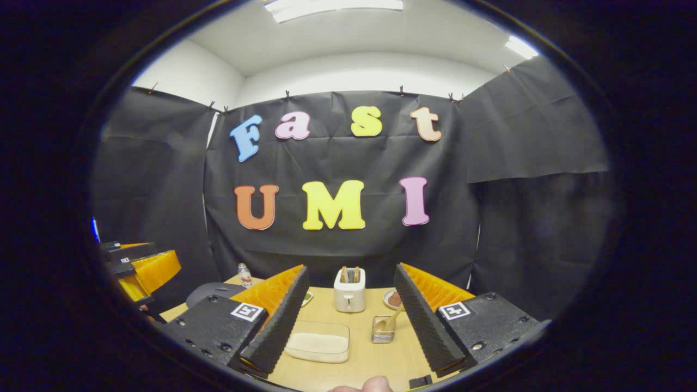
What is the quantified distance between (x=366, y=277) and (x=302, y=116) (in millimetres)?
1248

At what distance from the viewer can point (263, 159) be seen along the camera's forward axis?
99.4 centimetres

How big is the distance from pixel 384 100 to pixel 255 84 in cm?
116.9

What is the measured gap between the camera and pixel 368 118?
42.09 inches

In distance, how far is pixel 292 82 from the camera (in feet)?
3.658

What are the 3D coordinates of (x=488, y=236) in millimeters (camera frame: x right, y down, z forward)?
(850, 255, 802)

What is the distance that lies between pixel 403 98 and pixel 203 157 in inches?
60.03

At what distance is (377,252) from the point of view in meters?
0.976

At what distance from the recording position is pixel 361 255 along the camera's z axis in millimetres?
975

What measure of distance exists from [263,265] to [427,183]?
1.189m

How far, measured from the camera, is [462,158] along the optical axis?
1.001 metres

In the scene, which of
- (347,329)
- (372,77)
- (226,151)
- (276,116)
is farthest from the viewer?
(372,77)

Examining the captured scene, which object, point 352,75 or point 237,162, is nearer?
point 237,162

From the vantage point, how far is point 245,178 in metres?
0.957

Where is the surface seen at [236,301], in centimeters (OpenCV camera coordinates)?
(-6.2, 6.3, 6.4)

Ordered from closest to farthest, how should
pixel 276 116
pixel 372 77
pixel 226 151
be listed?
pixel 226 151 < pixel 276 116 < pixel 372 77

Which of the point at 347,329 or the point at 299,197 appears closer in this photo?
the point at 347,329

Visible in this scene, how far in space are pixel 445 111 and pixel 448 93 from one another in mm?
326

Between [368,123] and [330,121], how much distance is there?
0.257 meters

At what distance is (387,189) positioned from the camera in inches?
40.41

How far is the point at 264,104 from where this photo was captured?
39.48 inches

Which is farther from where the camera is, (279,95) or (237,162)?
(279,95)

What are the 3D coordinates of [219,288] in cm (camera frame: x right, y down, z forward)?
(-45.9, 35.7, 40.5)
